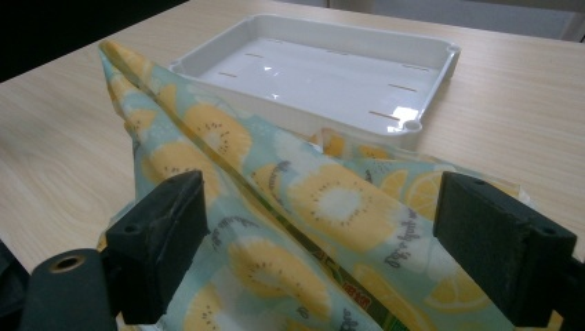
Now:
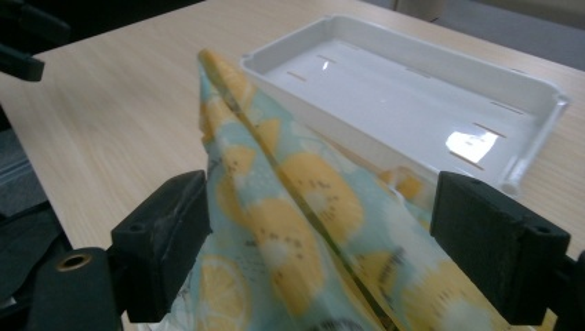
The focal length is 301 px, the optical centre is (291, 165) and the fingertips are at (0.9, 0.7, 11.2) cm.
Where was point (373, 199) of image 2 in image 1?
[265, 133]
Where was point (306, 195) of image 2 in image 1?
[205, 137]
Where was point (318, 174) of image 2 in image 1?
[211, 118]
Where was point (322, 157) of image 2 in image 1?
[216, 107]
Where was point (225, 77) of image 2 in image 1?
[126, 60]
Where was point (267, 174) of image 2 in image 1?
[168, 126]
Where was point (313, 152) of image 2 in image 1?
[208, 103]
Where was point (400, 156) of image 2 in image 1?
[322, 119]
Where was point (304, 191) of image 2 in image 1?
[203, 135]
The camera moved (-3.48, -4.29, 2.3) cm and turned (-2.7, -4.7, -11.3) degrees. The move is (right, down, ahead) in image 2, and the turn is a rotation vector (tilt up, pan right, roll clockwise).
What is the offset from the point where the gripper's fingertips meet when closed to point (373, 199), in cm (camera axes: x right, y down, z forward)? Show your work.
In image 1: (265, 133)
Lens distortion: small
Without the rotation = (265, 133) rotated by (2.7, 4.7, 11.3) degrees = (298, 117)
Disparity in y = 117 - 199 = -82 px
Pixels from centre = 117 - 165 = -48 px
Depth = (focal length × move down - pixels from centre × move ahead) / disparity = (301 × (-4.29) - (-48) × 2.3) / (-82) = (-1291.29 - (-110.4)) / (-82) = -1180.89 / (-82) = 14.4 cm
Right of the camera = (x - centre x) × depth / focal length = (373 - 291) × 14.4 / 301 = 3.9 cm
Down from the camera = (y - centre y) × depth / focal length = (199 - 165) × 14.4 / 301 = 1.6 cm
Offset = (right, down, depth) - fingertips = (3.9, 1.6, 14.4) - (0.9, 0.7, 11.2) = (3.0, 0.9, 3.2) cm
Between the fingers? no
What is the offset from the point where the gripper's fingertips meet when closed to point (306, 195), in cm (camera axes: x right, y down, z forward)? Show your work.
In image 1: (205, 137)
Lens distortion: small
Without the rotation = (205, 137) rotated by (2.7, 4.7, 11.3) degrees = (239, 110)
Disparity in y = 110 - 195 = -85 px
Pixels from centre = 110 - 165 = -55 px
Depth = (focal length × move down - pixels from centre × move ahead) / disparity = (301 × (-4.29) - (-55) × 2.3) / (-85) = (-1291.29 - (-126.5)) / (-85) = -1164.79 / (-85) = 13.7 cm
Right of the camera = (x - centre x) × depth / focal length = (306 - 291) × 13.7 / 301 = 0.7 cm
Down from the camera = (y - centre y) × depth / focal length = (195 - 165) × 13.7 / 301 = 1.4 cm
Offset = (right, down, depth) - fingertips = (0.7, 1.4, 13.7) - (0.9, 0.7, 11.2) = (-0.2, 0.7, 2.5) cm
Between the fingers? no
